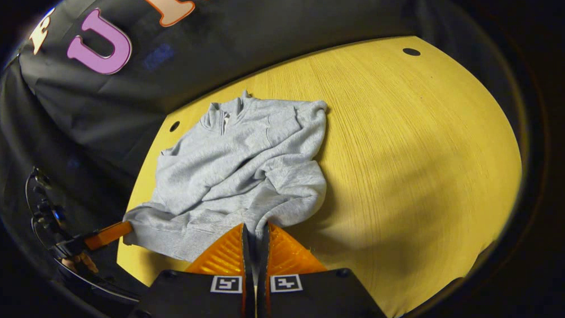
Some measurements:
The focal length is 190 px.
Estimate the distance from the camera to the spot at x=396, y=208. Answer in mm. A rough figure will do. roughly 203 millimetres
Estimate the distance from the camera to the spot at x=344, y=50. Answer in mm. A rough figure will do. roughly 435 millimetres
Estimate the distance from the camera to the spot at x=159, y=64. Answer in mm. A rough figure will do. roughly 391 millimetres
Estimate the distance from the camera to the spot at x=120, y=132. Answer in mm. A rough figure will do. roughly 532 millimetres
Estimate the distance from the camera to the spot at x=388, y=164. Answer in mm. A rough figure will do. roughly 240 millimetres
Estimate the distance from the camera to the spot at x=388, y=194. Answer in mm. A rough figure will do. roughly 218 millimetres
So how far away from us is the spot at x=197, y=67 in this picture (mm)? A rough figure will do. roughly 448 millimetres
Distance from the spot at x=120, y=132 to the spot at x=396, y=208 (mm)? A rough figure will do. roughly 923 millimetres
